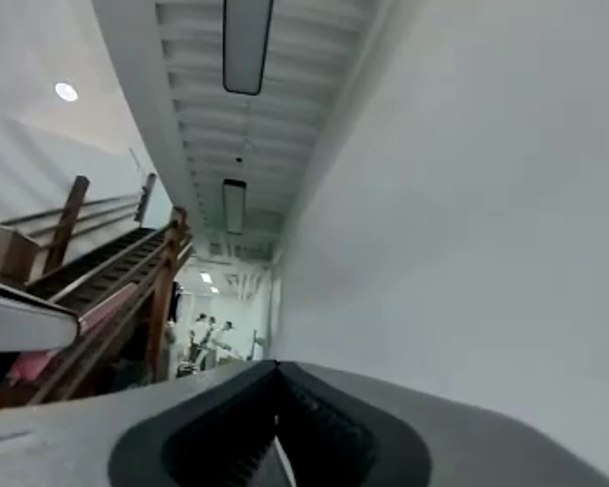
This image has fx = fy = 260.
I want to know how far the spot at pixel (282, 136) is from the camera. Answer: approx. 2.021 metres
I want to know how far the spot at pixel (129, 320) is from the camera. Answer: approx. 1.931 metres
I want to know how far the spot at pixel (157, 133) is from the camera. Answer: approx. 1.710 metres
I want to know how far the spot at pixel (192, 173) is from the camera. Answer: approx. 2.565 metres
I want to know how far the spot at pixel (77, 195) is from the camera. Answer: approx. 2.775 metres
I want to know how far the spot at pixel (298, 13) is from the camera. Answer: approx. 1.075 metres
